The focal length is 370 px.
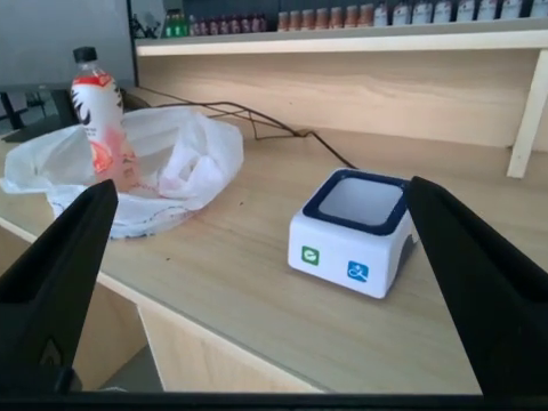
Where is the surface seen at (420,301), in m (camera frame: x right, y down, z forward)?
(0.129, 0.086, 0.345)

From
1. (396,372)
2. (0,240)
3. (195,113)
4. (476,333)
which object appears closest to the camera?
(476,333)

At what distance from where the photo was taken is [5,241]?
94.2 cm

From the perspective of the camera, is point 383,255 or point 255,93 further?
point 255,93

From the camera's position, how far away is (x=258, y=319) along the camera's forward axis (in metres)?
0.339

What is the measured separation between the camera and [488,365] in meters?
0.087

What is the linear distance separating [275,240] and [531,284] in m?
0.360

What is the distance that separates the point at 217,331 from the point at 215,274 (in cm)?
7.6

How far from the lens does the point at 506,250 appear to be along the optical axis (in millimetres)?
90

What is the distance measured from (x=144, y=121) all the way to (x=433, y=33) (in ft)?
1.491

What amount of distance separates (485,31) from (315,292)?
382mm

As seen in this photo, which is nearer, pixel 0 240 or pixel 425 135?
pixel 425 135

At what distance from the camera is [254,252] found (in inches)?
16.61

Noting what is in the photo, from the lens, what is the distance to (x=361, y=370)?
292 millimetres

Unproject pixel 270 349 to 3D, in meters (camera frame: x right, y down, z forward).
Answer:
(-0.004, 0.120, 0.311)

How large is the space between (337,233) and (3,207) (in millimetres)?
534

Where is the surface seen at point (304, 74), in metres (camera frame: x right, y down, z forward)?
(0.056, -0.247, 0.715)

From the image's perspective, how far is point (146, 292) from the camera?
37.2 cm

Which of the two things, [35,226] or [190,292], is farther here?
[35,226]

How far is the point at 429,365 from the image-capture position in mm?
292

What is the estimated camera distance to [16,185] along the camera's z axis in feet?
1.609

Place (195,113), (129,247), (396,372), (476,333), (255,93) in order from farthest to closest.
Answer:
(255,93) > (195,113) > (129,247) > (396,372) > (476,333)

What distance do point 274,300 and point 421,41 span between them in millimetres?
383
